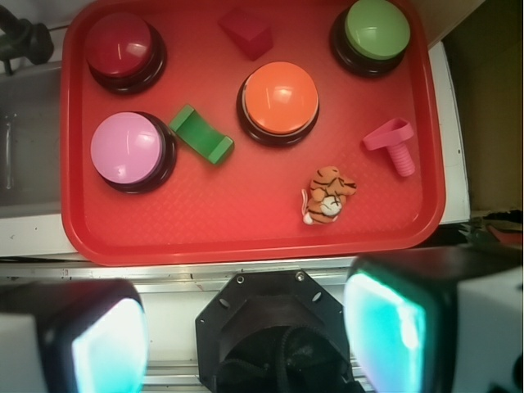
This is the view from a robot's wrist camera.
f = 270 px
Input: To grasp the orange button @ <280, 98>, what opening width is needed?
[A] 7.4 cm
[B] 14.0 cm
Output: A
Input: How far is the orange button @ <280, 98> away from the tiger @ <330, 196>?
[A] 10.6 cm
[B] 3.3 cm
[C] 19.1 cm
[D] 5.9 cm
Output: A
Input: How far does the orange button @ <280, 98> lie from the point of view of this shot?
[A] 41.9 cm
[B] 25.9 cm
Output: B
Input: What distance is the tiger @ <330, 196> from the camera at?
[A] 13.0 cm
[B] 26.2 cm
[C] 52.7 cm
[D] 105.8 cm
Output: B
